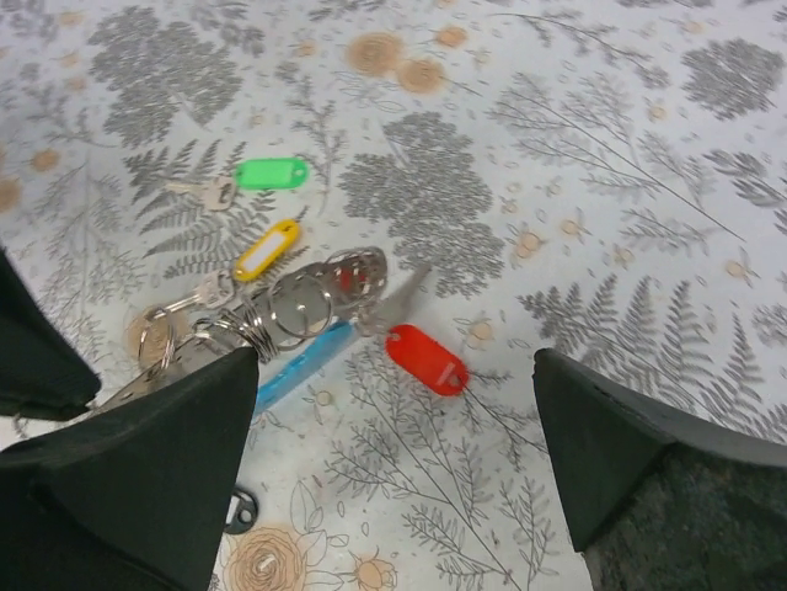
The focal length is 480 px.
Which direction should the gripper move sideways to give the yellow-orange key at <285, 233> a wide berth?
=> right
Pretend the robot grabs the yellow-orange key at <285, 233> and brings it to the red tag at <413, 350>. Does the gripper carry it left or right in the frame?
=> right
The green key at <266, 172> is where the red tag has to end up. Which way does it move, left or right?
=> left
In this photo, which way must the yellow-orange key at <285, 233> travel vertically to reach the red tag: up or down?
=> down
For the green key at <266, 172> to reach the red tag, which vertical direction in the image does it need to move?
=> down
